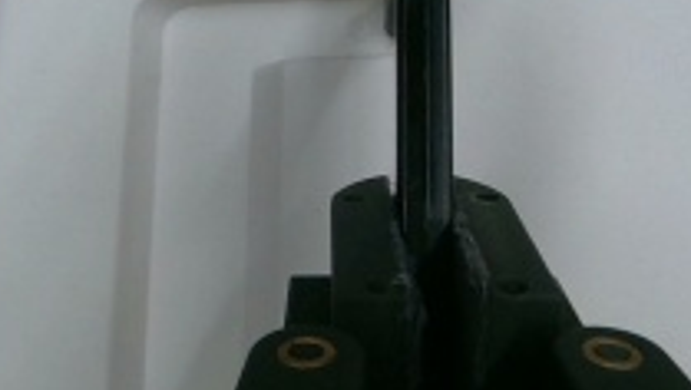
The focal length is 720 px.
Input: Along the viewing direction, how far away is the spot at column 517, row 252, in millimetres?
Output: ~87 mm
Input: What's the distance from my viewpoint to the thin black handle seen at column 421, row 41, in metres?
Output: ~0.104 m
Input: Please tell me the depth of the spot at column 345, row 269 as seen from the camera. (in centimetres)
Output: ~8.6 cm
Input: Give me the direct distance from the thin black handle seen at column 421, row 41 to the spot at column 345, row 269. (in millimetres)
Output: ~38 mm
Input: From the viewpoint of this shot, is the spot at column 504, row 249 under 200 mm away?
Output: yes
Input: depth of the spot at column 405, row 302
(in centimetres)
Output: ~7.9 cm
